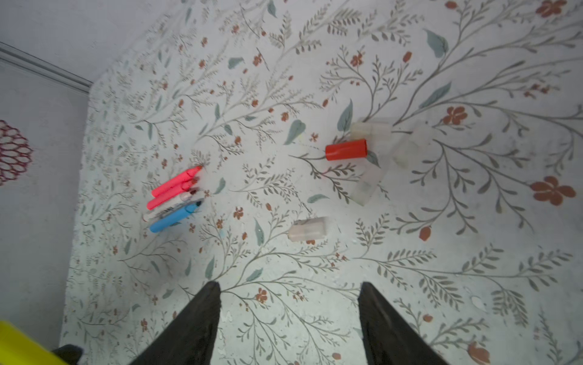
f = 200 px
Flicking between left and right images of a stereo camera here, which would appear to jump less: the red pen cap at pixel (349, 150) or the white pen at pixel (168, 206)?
the white pen

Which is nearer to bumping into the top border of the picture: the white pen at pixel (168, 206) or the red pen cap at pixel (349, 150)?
the red pen cap

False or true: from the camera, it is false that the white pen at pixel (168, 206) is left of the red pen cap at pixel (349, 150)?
false

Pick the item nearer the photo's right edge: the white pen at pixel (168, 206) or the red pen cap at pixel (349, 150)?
the red pen cap

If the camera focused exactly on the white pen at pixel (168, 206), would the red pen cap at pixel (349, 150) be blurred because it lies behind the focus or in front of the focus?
in front of the focus

